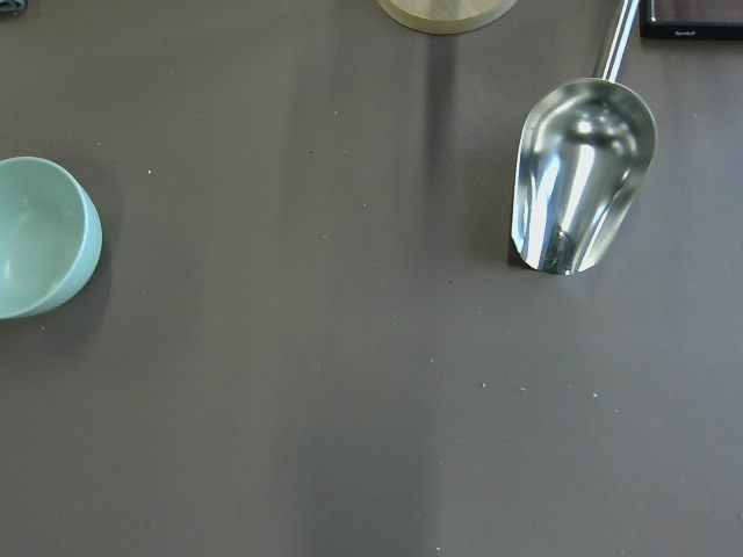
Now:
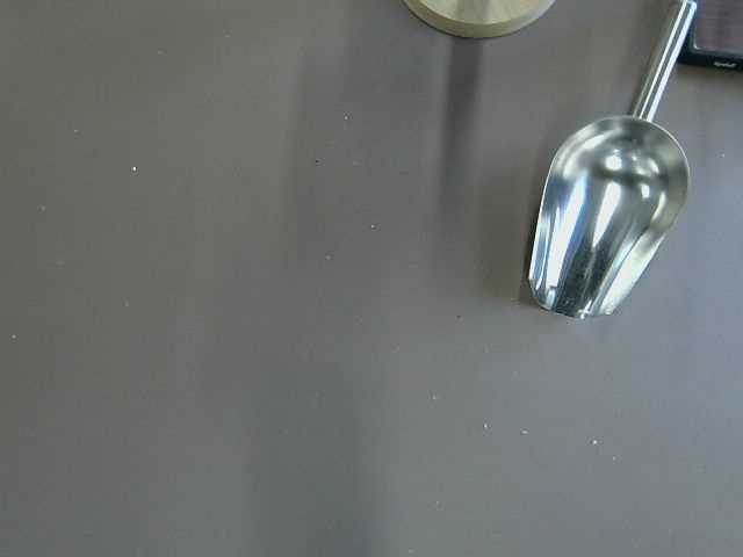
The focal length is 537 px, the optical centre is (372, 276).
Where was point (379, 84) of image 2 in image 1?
[364, 81]
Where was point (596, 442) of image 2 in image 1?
[596, 395]
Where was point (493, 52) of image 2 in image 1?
[468, 45]
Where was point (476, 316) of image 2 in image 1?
[467, 281]
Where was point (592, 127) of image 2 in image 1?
[559, 92]
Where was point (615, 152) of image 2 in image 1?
[585, 116]
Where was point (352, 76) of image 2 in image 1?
[340, 76]
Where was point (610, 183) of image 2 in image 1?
[582, 146]
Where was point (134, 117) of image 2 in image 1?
[148, 129]
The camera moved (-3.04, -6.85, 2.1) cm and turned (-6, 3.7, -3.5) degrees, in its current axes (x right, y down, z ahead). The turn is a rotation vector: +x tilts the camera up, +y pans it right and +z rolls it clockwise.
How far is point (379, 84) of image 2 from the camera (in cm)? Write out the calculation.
Match in image 1: (364, 81)
Lens distortion: small
Without the rotation = (364, 81) rotated by (6, -3.7, 3.5) degrees = (342, 13)
Shift in y = 13 - 84 = -71 px
Pixels from centre = 13 - 276 = -263 px
Depth = (focal length × move down - pixels from centre × move ahead) / shift = (537 × (-6.85) - (-263) × 2.1) / (-71) = (-3678.45 - (-552.3)) / (-71) = -3126.15 / (-71) = 44.0 cm
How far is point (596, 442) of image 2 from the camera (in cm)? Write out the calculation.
Match in image 1: (596, 395)
Lens distortion: small
Without the rotation = (596, 395) rotated by (6, -3.7, 3.5) degrees = (547, 347)
Shift in y = 347 - 442 = -95 px
Pixels from centre = 347 - 276 = 71 px
Depth = (focal length × move down - pixels from centre × move ahead) / shift = (537 × (-6.85) - 71 × 2.1) / (-95) = (-3678.45 - 149.1) / (-95) = -3827.55 / (-95) = 40.3 cm
